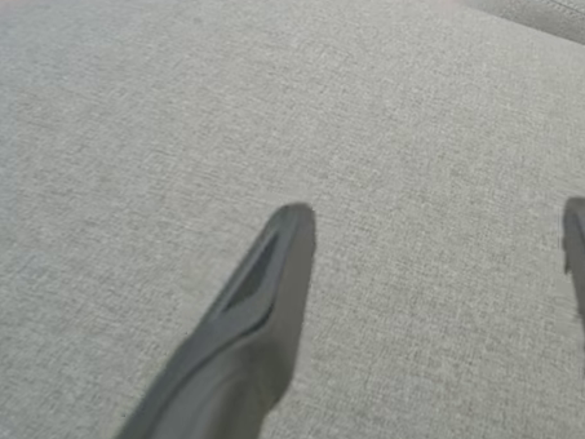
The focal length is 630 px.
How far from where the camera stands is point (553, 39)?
41.4 centimetres

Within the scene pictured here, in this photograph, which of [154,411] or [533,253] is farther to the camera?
[533,253]

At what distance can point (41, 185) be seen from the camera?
9.82 inches

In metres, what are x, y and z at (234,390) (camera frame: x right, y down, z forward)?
(-0.006, 0.020, 0.079)

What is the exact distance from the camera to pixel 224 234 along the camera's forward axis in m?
0.24

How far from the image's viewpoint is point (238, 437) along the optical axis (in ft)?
0.26

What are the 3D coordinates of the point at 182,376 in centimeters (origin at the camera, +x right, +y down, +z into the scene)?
(-1.2, 1.8, 7.9)

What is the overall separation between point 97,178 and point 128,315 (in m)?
0.06

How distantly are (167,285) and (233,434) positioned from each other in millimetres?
149

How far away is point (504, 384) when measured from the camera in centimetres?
20.2

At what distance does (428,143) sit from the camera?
11.18 inches

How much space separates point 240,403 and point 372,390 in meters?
0.13

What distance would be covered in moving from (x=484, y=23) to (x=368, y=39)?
0.364 ft

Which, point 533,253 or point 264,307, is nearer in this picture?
point 264,307

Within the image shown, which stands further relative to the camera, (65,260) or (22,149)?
(22,149)

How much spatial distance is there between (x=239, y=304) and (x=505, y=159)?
222mm

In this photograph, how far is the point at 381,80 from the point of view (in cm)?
31.8

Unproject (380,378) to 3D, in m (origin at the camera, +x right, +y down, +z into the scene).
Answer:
(0.028, 0.050, 0.202)

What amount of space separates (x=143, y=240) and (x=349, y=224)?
0.07 meters

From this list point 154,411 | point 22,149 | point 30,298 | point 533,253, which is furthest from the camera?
point 22,149

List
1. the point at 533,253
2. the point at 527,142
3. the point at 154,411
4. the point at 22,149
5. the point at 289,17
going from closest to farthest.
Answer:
the point at 154,411, the point at 533,253, the point at 22,149, the point at 527,142, the point at 289,17

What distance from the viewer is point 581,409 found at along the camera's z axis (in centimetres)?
19.7

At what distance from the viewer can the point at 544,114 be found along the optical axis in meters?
0.32
